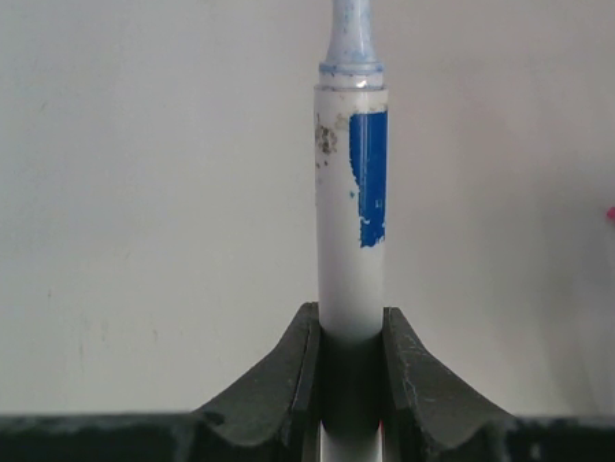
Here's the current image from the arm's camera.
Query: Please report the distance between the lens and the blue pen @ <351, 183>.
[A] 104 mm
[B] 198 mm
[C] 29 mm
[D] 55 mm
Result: A
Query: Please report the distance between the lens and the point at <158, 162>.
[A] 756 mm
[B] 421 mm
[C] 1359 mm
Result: B
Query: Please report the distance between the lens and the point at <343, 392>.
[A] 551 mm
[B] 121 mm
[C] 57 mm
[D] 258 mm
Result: B
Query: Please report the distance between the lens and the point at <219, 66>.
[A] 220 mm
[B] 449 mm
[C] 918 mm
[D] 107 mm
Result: B
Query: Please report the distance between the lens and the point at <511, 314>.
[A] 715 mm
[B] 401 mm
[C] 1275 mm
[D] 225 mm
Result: B
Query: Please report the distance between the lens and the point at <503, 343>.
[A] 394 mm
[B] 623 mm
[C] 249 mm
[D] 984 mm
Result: A
